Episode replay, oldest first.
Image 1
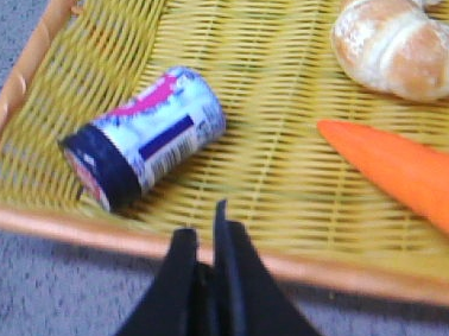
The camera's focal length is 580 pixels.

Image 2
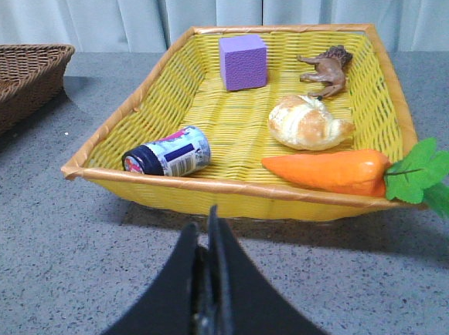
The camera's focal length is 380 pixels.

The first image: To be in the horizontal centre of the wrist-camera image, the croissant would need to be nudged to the left.
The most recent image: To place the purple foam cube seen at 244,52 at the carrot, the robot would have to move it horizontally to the right in the image.
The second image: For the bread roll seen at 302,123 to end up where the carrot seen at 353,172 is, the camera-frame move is 1 centimetre right, 4 centimetres down and 11 centimetres back.
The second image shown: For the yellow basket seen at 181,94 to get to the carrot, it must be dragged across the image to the right.
